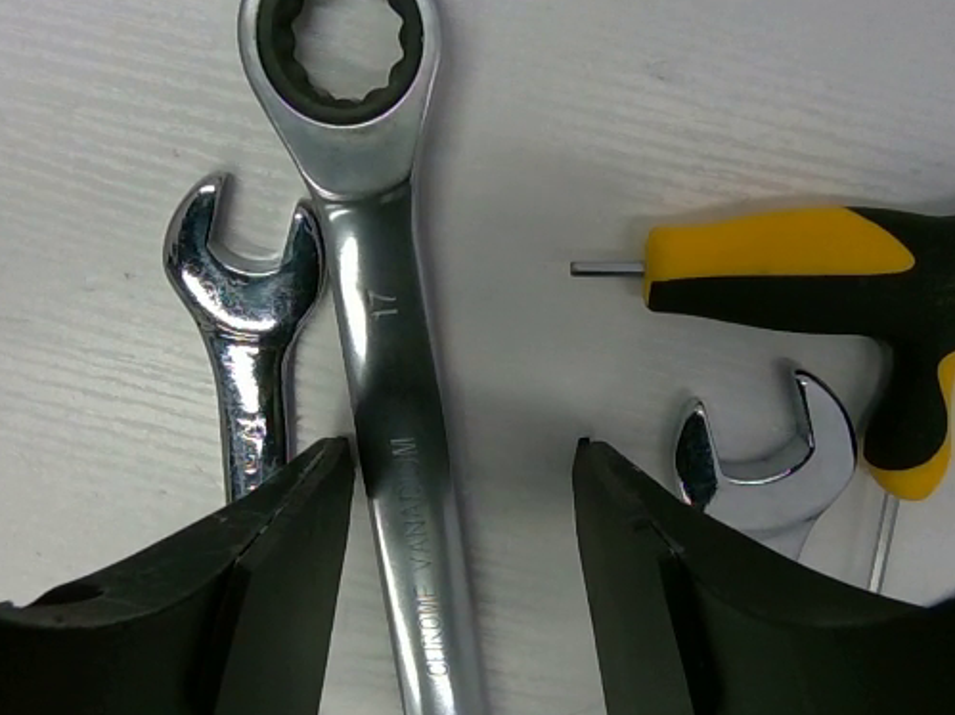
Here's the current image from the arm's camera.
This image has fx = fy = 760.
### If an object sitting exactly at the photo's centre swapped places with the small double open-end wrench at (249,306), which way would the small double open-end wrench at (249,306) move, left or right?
right

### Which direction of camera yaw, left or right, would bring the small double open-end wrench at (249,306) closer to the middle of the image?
left

